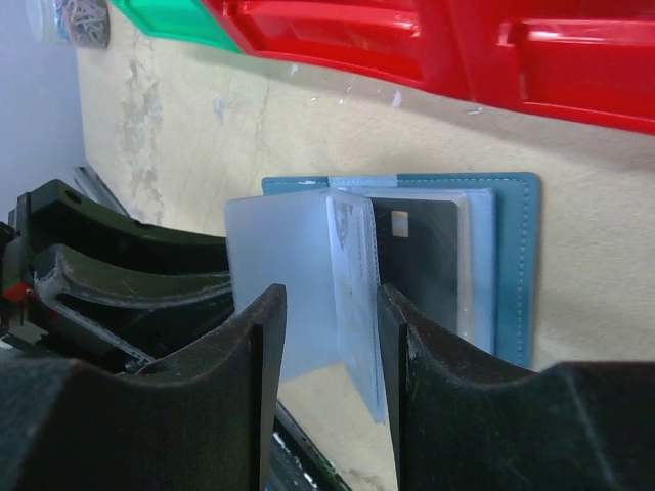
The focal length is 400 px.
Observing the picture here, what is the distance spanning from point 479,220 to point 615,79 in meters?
0.07

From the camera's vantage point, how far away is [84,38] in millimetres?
384

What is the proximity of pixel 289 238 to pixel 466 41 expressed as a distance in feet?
0.37

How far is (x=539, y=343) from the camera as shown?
0.15 m

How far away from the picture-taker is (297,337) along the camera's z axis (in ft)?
0.64

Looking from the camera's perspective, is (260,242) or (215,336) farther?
(260,242)

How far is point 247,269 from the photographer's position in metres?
0.18

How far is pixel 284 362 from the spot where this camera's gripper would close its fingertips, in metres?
0.07

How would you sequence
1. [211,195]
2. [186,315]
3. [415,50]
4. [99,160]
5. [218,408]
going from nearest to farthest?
[218,408]
[415,50]
[186,315]
[211,195]
[99,160]

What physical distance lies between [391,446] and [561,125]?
0.592 ft

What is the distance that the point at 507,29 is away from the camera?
0.09 metres

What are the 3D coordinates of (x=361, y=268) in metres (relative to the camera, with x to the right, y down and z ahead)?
(0.011, 0.007, 0.155)

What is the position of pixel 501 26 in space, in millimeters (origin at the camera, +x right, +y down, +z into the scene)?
(37, -50, 87)

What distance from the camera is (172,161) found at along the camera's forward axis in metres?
0.35

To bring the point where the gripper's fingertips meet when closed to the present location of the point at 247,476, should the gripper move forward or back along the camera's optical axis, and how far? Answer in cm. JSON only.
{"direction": "back", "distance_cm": 6.3}

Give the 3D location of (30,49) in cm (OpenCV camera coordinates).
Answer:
(-35.5, -23.5, 46.4)

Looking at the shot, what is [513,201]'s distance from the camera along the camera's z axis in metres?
0.14

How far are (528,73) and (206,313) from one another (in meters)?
0.15

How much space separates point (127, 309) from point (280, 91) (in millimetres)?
142

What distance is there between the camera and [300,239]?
0.610 ft

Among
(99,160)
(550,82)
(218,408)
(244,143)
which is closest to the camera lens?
(218,408)

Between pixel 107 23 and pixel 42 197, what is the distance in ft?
1.03

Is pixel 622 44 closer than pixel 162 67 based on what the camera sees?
Yes

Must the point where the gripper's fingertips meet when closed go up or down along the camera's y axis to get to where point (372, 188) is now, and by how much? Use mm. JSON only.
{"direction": "up", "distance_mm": 44}

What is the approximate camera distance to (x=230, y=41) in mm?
190

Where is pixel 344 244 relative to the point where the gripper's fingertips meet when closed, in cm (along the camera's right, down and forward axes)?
(0.5, -1.8, 2.2)
